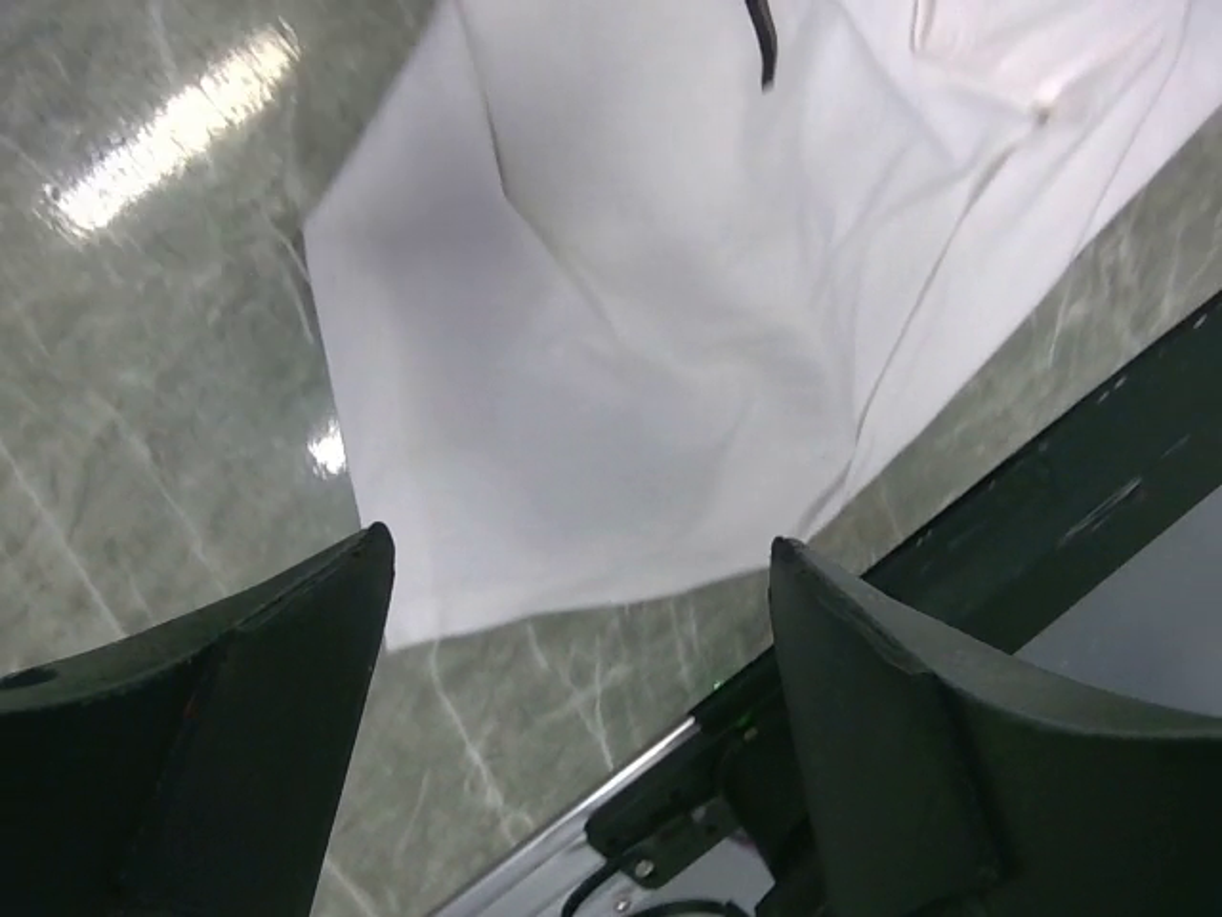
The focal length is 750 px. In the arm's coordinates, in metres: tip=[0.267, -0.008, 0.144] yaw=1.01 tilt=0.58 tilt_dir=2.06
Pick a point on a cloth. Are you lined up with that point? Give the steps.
Cloth: pixel (646, 300)
Where the gripper would land: (476, 373)
Error right in the image ≈ 0.065 m
Error up in the image ≈ 0.024 m
Image right, in the arm's axes = (cos(yaw), sin(yaw)) = (cos(1.01), sin(1.01)) = (0.532, 0.847)
Image up, in the arm's axes = (-sin(yaw), cos(yaw)) = (-0.847, 0.532)
Move = error right × image right + error up × image up = 0.065 × (0.532, 0.847) + 0.024 × (-0.847, 0.532) = (0.014, 0.068) m
New position = tip + move = (0.267, -0.008) + (0.014, 0.068) = (0.281, 0.060) m
Distance to move = √(0.014² + 0.068²) = 0.069 m
Lined up (within 0.02 m)? 0.069 ≥ 0.02, so no
